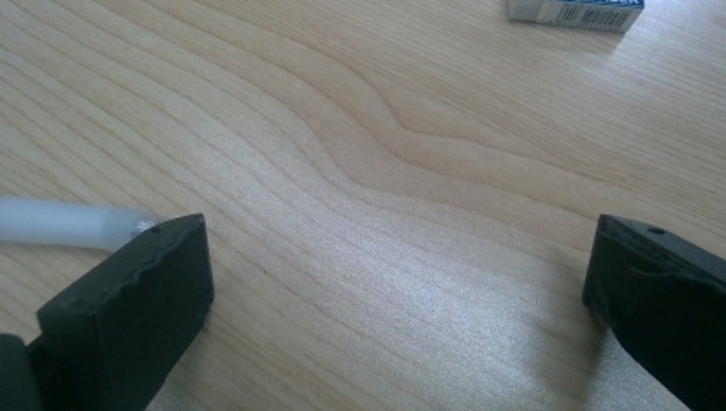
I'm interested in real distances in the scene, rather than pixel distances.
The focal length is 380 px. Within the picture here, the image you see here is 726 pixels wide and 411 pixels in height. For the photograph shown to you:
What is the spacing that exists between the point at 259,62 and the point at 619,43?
0.129 m

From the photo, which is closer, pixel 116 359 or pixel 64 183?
pixel 116 359

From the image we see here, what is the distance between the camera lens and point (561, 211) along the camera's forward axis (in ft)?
0.351

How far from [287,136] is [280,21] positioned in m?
0.053

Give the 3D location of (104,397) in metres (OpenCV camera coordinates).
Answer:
(-0.038, 0.028, 0.055)

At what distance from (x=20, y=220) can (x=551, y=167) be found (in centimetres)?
14.5

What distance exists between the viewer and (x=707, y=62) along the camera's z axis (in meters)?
0.132

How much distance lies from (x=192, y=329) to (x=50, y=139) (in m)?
0.089

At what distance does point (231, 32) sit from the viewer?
0.140 metres

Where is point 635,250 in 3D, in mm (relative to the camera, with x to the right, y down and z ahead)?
(50, 8, 70)

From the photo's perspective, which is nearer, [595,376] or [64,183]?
[595,376]

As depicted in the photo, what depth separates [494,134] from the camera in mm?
119

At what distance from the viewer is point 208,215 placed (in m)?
0.107

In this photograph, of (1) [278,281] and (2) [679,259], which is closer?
(2) [679,259]

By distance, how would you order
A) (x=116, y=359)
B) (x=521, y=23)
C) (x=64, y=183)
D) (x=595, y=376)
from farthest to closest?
(x=521, y=23) → (x=64, y=183) → (x=595, y=376) → (x=116, y=359)

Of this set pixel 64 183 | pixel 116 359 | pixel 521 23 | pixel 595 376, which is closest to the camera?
pixel 116 359

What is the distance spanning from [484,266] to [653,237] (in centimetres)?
3.8

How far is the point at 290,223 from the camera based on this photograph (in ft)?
0.347

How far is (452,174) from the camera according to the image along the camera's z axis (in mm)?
113

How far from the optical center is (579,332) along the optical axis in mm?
93

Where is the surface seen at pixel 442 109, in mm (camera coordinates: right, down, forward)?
(26, -31, 123)

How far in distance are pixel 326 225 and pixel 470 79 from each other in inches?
2.79

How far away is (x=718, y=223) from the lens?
0.344ft
